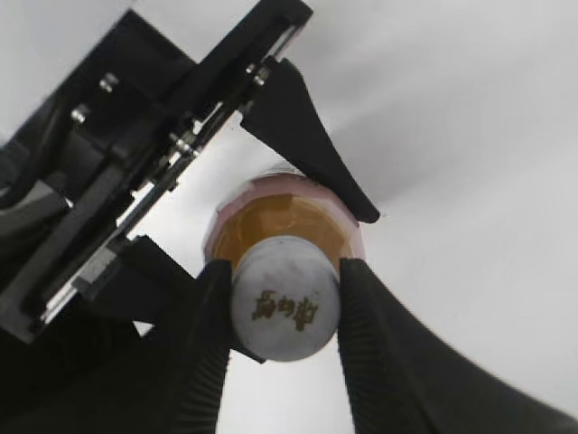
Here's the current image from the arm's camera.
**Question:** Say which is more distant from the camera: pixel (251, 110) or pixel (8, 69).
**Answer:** Pixel (8, 69)

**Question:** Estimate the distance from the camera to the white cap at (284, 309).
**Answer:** 10.6 cm

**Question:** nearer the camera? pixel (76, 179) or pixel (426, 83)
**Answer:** Pixel (76, 179)

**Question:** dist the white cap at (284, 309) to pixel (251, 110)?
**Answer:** 8.2 cm

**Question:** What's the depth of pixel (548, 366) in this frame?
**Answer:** 33.7 cm

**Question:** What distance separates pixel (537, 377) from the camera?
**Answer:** 33.8 cm

